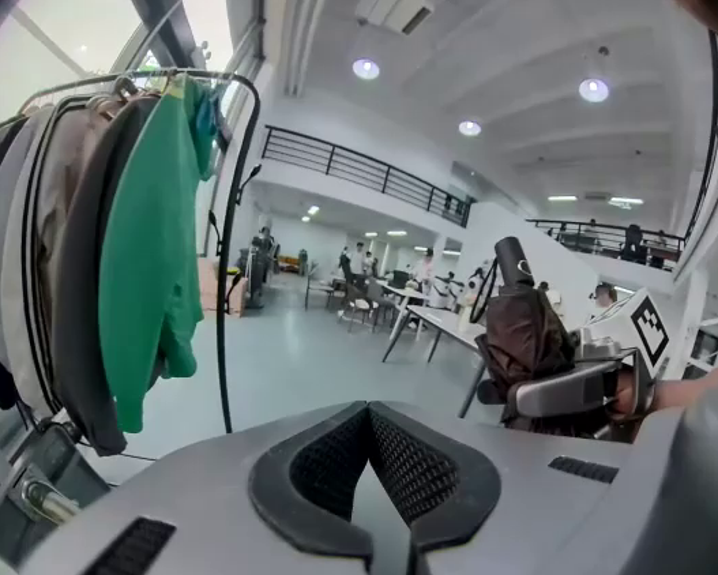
Q1. Estimate the distance from the camera to the spot at [275, 120]. In m, please. Roughly is fine. Leave out the unit.
A1. 3.8

Q2. The spot at [251, 406] from the spot at [371, 323], distance, in m? Roughly is fine. Leave out the unit.
A2. 2.6

Q3. how far away is the spot at [406, 297] from the camera in this shot
In m, please. Roughly is fine. Leave out the unit.
A3. 3.2

Q4. Depth estimate for the spot at [368, 417], please. In m, please. Roughly is fine. Leave out the unit.
A4. 0.1

Q5. So how far is the spot at [275, 120] from the spot at [308, 120], in m? Roughly is fine. Leave out the unit.
A5. 0.7

